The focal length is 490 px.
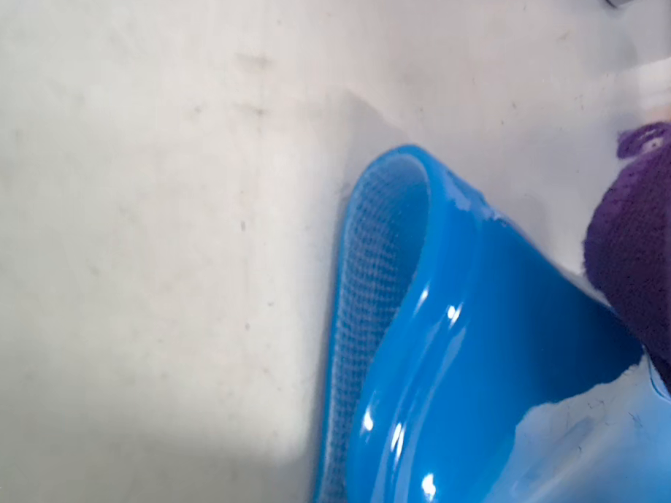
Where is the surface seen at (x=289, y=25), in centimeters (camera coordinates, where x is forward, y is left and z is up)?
(9.1, 0.8, 3.7)

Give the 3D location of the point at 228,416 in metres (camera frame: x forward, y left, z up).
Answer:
(0.079, 0.017, -0.025)

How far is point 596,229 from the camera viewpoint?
106 millimetres

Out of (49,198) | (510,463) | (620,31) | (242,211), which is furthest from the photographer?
(620,31)

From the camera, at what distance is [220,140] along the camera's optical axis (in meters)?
0.079

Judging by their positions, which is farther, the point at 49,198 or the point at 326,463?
the point at 326,463

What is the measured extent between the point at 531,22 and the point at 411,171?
0.117 m

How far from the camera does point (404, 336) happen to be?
0.292 feet

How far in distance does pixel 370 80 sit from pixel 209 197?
0.048 meters

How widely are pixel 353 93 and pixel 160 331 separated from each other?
6.0 centimetres

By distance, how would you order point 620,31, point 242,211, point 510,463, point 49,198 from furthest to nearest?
1. point 620,31
2. point 510,463
3. point 242,211
4. point 49,198

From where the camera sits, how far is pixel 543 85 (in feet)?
0.619

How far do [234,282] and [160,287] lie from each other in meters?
0.013

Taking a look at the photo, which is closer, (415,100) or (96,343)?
(96,343)

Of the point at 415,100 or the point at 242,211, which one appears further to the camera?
the point at 415,100

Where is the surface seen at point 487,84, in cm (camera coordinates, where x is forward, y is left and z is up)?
(15.2, -4.7, 4.7)

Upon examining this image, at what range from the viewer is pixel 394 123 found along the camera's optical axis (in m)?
0.114

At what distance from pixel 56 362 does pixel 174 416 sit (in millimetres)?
18

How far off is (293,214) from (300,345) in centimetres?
2.3

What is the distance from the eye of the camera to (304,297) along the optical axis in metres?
0.092

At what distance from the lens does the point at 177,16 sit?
0.075m

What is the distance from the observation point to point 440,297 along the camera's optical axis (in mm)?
93

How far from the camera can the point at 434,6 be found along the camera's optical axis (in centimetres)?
12.9
